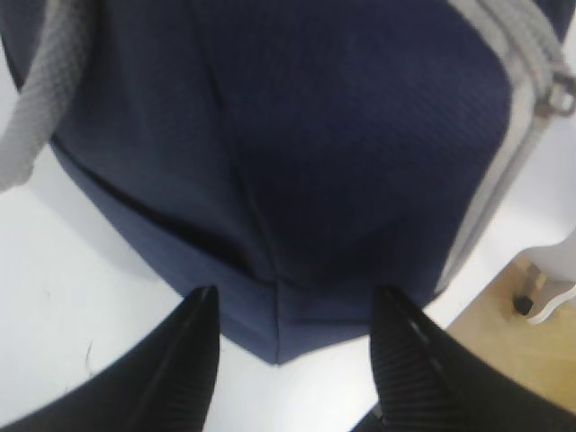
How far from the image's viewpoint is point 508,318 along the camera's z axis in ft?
4.56

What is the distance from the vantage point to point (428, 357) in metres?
0.08

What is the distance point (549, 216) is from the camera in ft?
1.42

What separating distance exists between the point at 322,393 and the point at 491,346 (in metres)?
1.23

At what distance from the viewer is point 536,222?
42.7 centimetres

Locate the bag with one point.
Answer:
(315, 153)

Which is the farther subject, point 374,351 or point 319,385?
point 319,385

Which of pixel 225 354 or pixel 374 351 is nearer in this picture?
pixel 374 351

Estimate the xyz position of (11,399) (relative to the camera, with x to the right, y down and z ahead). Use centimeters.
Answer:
(-16.3, 11.7, 26.2)

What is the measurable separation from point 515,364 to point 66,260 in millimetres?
1447

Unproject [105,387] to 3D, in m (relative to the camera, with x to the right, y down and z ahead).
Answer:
(-0.029, 0.030, 0.072)

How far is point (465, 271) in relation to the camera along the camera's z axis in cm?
39.1

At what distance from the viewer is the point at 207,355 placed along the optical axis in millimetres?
104

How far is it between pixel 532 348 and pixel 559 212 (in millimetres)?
1168

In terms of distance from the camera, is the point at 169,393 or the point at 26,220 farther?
the point at 26,220

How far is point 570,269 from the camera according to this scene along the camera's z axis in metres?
1.26

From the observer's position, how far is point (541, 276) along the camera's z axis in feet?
4.48

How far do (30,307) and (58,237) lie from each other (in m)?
0.04

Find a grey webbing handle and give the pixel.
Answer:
[45,100]
